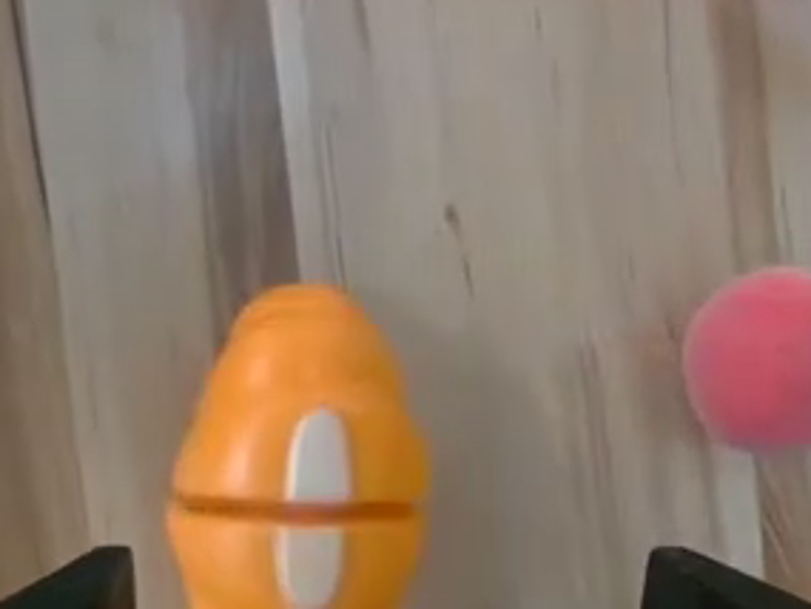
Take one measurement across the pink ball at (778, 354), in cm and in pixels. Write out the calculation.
Real size: about 3.2 cm
Edge pixels: (760, 270), (799, 445)
Apparent size = sqrt((799 - 760)^2 + (445 - 270)^2) = 179 px
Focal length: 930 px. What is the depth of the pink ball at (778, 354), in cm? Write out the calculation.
Depth = focal length * real size / apparent size = 930 * 3.2 / 179 = 16.6 cm
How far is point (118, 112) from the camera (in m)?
0.167
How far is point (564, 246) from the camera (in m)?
0.179
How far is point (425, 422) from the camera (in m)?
0.176
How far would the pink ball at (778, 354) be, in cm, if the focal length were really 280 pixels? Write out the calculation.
Depth = focal length * real size / apparent size = 280 * 3.2 / 179 = 5.0 cm
